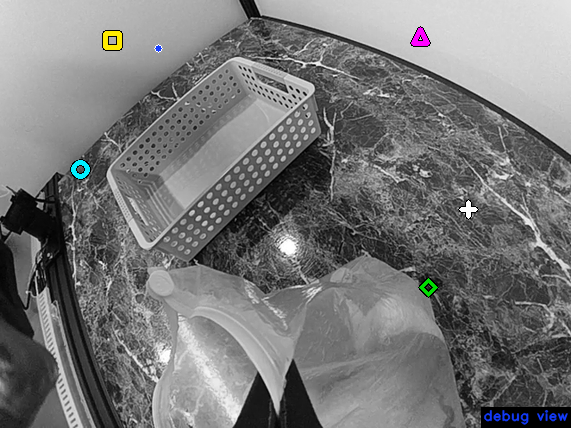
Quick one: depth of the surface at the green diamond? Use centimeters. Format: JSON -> {"value_cm": 29.3}
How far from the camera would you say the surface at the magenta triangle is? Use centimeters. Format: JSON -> {"value_cm": 40.9}
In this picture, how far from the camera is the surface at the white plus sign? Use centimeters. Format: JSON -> {"value_cm": 31.4}
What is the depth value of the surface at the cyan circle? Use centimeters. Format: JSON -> {"value_cm": 64.9}
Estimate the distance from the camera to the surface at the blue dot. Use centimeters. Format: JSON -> {"value_cm": 67.9}
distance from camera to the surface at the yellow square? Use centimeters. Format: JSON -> {"value_cm": 59.1}
